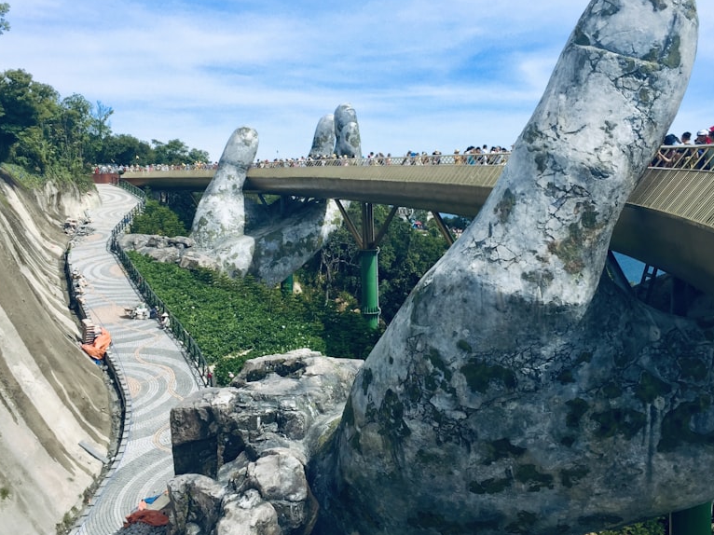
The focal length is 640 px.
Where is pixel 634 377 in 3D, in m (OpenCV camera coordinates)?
(5.42, 2.15, 12.53)

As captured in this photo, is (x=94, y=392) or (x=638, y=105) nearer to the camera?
(x=638, y=105)

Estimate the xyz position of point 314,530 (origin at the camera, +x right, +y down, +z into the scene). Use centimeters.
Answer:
(-105, 651, 1618)

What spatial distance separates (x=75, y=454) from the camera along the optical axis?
2290 cm

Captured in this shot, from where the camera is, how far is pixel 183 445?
18430mm

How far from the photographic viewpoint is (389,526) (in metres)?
14.9

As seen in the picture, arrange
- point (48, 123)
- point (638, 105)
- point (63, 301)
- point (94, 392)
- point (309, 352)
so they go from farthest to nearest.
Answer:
point (48, 123), point (63, 301), point (94, 392), point (309, 352), point (638, 105)

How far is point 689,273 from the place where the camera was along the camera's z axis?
38.8 feet

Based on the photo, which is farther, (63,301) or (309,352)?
(63,301)

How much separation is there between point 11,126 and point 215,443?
36038mm

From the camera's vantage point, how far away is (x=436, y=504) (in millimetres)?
13972

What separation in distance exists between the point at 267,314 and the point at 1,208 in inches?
641

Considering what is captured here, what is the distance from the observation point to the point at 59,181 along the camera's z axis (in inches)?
2183

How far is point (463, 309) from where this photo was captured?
41.6 feet

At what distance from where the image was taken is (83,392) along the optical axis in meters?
26.2

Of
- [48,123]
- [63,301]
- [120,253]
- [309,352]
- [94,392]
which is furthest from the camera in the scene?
[48,123]

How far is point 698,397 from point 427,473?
5.55m

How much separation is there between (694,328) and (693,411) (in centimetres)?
158

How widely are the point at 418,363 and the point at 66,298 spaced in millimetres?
29560

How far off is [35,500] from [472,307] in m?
15.7

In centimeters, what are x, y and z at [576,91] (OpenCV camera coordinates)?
(429, -344, 1233)

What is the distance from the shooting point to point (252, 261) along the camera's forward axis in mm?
44727
